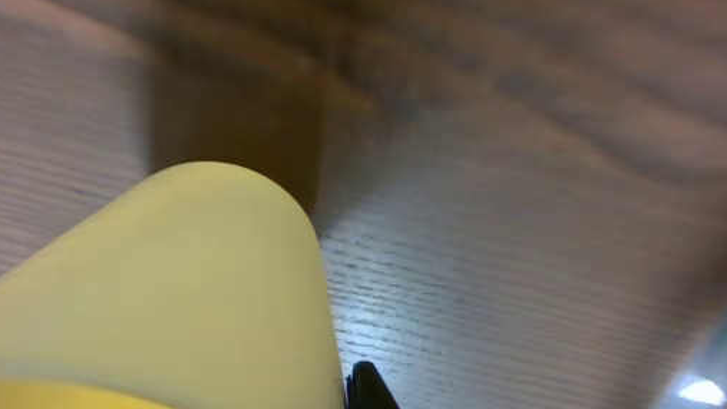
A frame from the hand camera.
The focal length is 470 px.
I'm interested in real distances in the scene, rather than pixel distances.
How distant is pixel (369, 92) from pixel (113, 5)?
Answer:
2.9 inches.
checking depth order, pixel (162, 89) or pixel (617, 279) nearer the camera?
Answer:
Pixel (162, 89).
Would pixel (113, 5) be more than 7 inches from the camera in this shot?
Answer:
No.
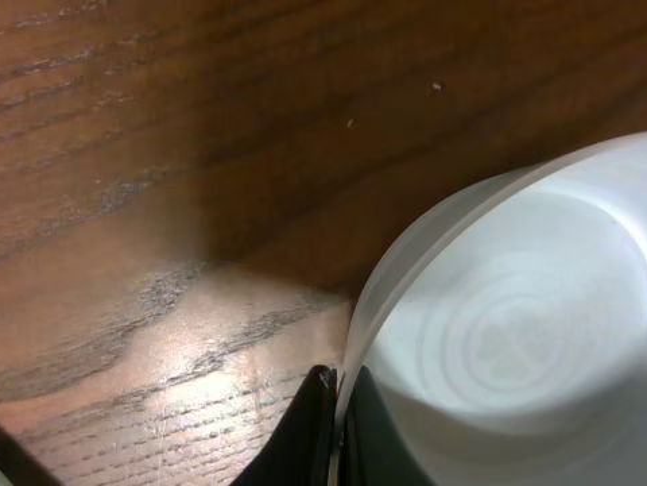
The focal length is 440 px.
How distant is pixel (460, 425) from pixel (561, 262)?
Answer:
2.2 inches.
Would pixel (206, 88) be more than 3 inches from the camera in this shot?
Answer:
Yes.
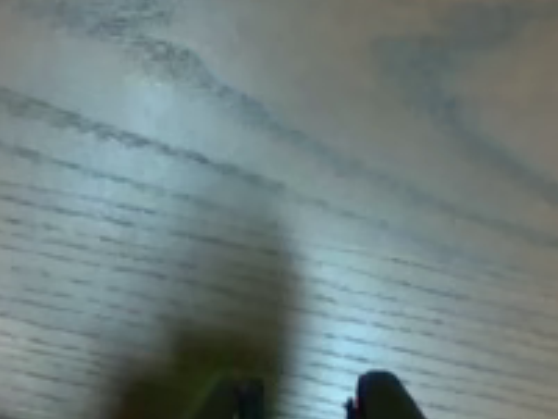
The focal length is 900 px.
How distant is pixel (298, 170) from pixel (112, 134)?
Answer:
2.3 inches.
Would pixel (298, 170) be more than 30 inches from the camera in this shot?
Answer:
No.
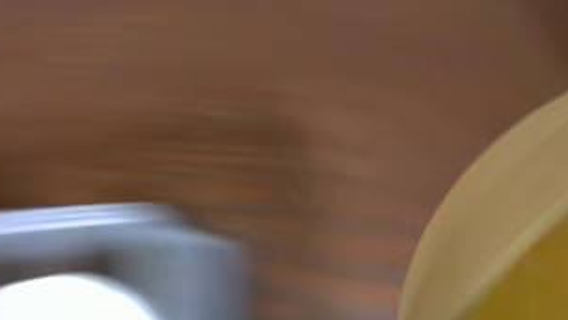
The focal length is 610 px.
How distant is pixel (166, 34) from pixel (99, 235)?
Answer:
4.8 inches.
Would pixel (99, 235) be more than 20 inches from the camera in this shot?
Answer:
No.
